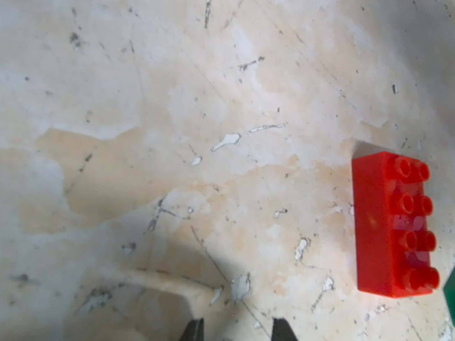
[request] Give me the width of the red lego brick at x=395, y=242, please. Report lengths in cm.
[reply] 3.3
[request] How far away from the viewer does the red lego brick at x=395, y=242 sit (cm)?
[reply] 12.7
